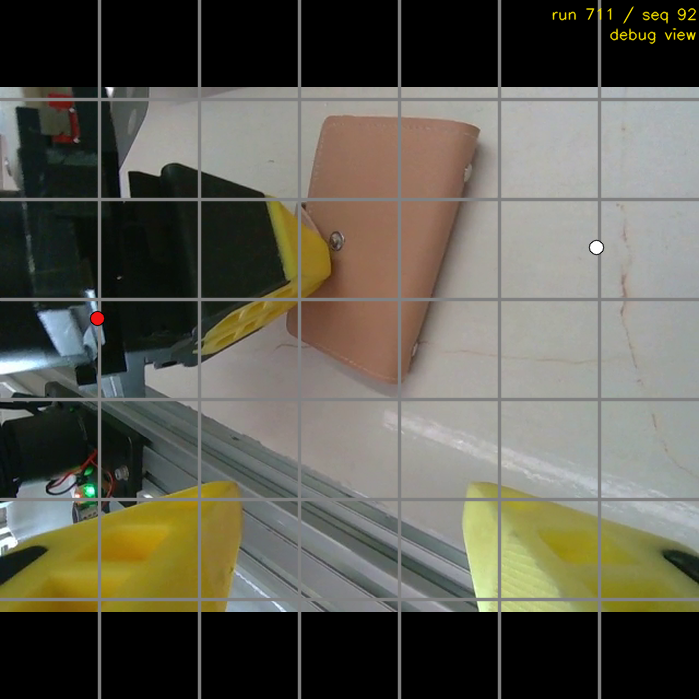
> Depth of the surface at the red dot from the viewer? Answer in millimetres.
110
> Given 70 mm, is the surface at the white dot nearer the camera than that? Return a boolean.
False
